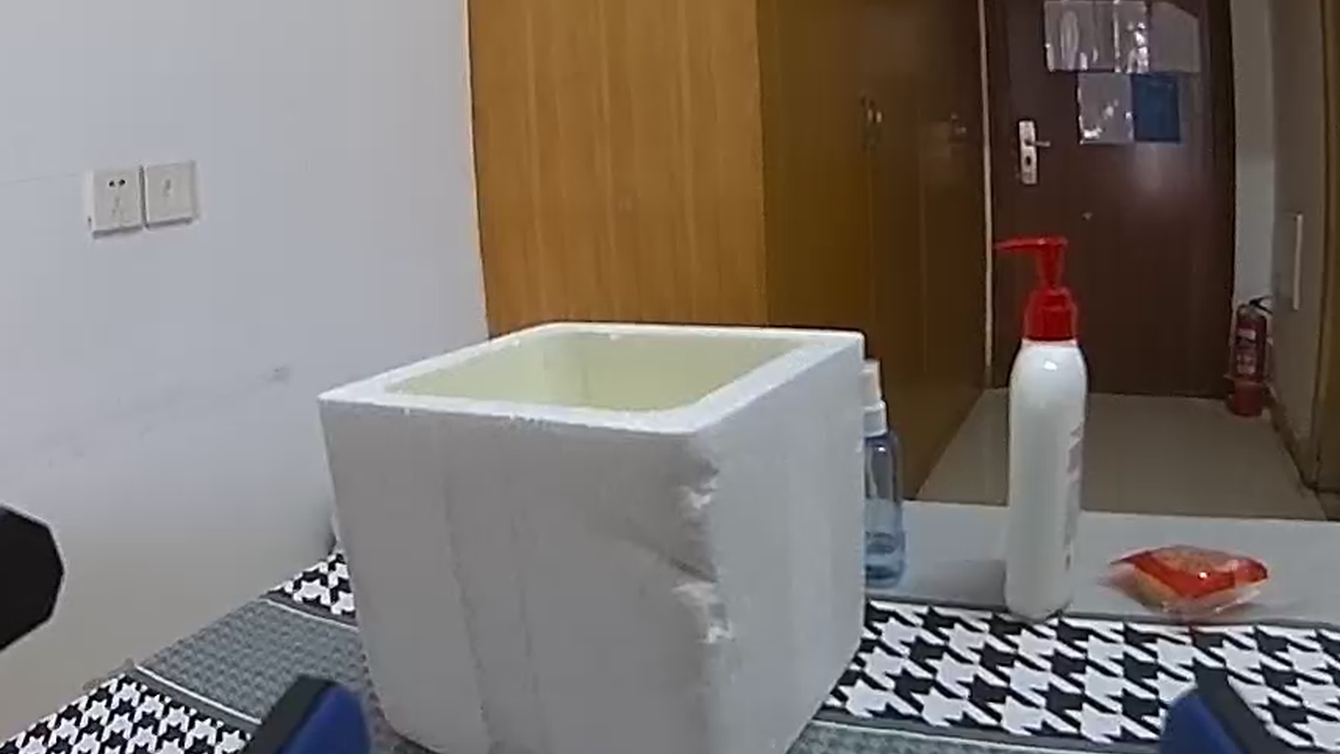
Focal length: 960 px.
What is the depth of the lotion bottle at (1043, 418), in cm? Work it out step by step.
Real size ≈ 20.0 cm
Edges: (1040, 236), (1047, 615)
Apparent size = sqrt((1047 - 1040)^2 + (615 - 236)^2) = 379 px
Depth = focal length * real size / apparent size = 960 * 20.0 / 379 = 50.7 cm
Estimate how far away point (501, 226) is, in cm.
176.5
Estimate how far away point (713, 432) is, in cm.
30.4
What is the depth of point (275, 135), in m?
1.283
